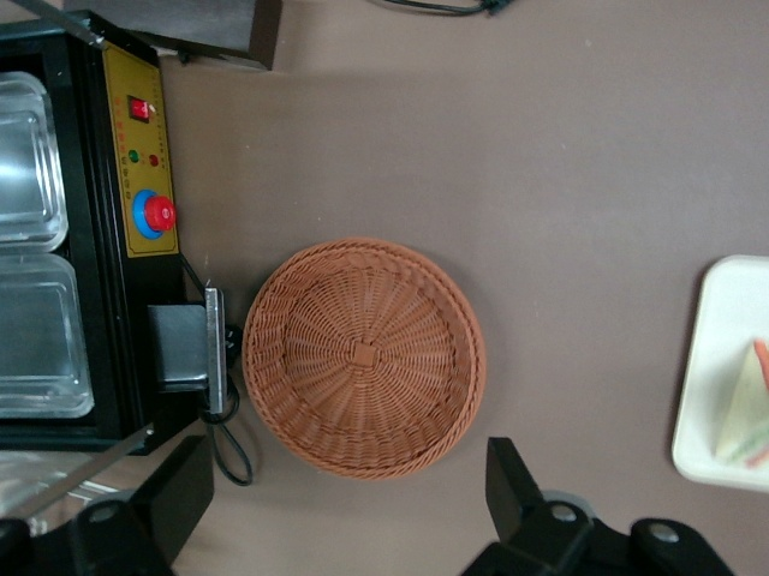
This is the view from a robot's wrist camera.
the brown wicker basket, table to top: 59 mm
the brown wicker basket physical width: 289 mm
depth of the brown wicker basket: 584 mm
